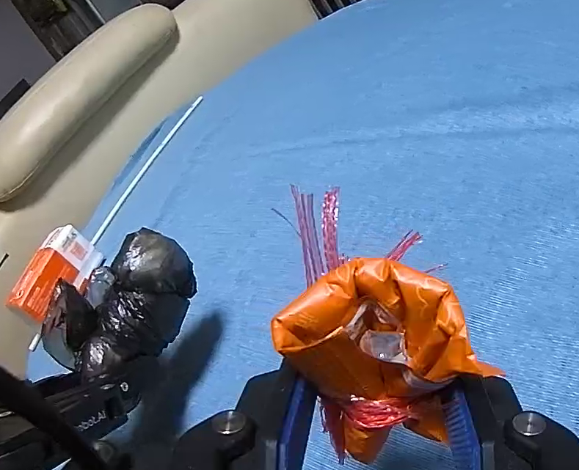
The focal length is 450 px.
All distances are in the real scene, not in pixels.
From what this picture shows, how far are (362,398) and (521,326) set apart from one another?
0.411ft

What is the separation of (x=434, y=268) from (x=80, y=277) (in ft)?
1.469

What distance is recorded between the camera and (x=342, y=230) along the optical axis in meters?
0.317

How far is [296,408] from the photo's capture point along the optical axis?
88 millimetres

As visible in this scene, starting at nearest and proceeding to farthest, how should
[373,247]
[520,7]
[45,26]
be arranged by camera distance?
[373,247] < [520,7] < [45,26]

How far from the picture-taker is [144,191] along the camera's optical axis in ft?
2.152

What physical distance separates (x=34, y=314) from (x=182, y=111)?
500 mm

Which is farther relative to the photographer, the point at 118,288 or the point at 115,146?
the point at 115,146

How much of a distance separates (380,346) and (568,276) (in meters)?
0.148

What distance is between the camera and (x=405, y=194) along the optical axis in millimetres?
301

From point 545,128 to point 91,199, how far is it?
759mm

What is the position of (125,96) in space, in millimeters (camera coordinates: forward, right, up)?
(807, -327, 260)

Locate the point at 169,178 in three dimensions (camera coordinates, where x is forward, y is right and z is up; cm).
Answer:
(62.2, -17.1, 7.8)

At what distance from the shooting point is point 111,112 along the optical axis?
0.795m

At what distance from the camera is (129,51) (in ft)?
2.543

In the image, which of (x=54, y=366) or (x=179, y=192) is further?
(x=179, y=192)

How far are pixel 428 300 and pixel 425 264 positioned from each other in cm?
17.1

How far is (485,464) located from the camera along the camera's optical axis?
6.5 centimetres

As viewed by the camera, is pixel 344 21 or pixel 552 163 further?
pixel 344 21

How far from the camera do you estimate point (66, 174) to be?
75.4cm

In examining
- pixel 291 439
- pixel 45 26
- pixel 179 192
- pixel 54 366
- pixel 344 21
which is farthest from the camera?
pixel 45 26

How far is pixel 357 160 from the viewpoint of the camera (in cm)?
36.7

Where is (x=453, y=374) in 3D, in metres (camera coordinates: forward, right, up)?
(0.087, 0.034, -0.030)
